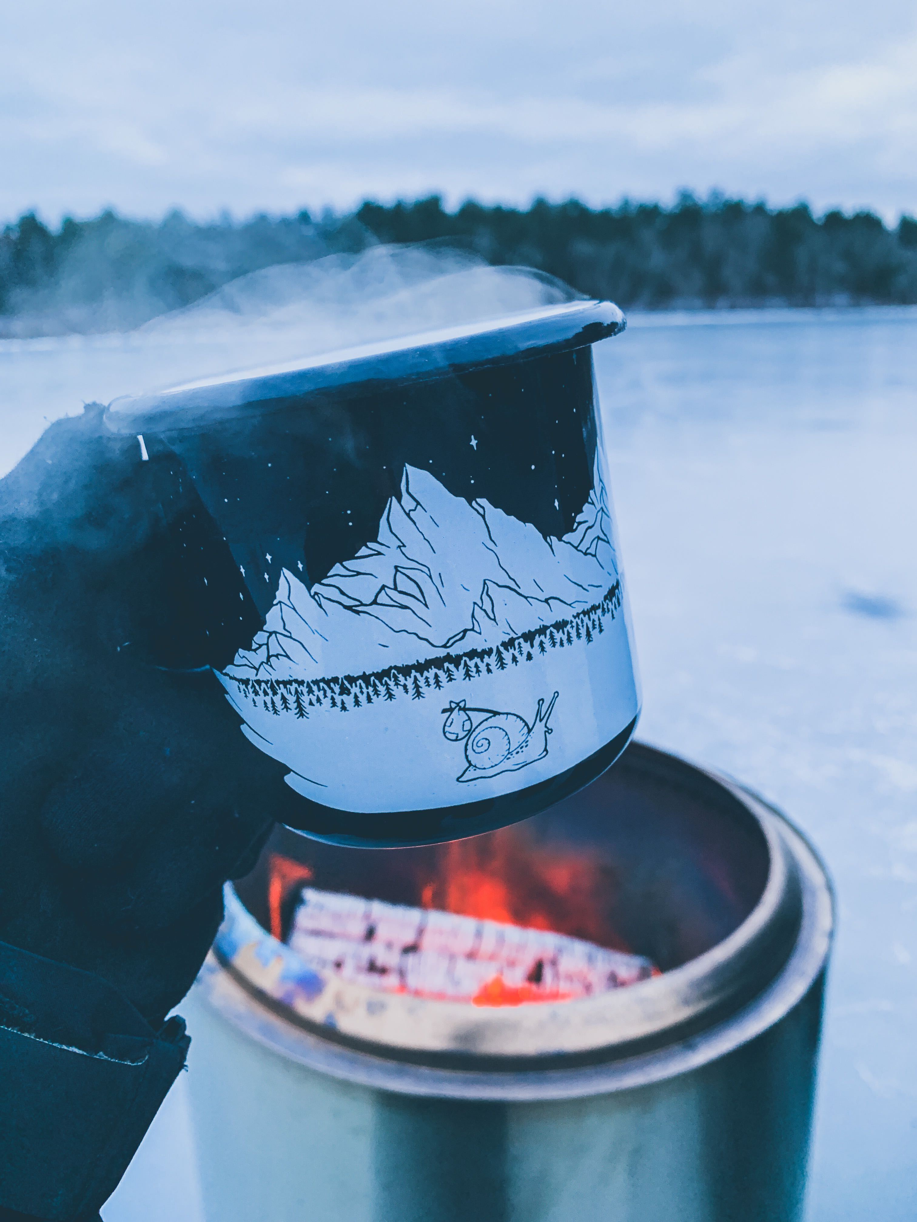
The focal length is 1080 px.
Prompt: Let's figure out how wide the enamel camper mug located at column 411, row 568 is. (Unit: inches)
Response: around 3.4 in

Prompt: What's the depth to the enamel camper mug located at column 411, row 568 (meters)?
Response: around 0.181 m

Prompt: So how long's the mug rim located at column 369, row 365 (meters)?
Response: around 0.086 m

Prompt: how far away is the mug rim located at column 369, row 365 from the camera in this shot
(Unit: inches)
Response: around 6.8 in

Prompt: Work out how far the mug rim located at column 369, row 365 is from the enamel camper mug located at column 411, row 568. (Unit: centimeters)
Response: around 3.4 cm

